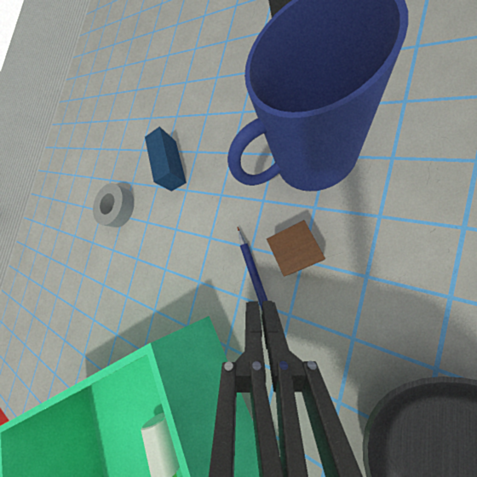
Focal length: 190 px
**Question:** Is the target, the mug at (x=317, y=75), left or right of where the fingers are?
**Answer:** Right.

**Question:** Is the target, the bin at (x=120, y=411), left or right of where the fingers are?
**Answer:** Left.

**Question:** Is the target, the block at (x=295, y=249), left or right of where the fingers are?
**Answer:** Right.

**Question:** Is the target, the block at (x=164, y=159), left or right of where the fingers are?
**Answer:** Left.

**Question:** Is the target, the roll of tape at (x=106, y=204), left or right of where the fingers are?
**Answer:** Left.

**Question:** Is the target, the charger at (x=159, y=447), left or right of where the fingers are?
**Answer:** Left.

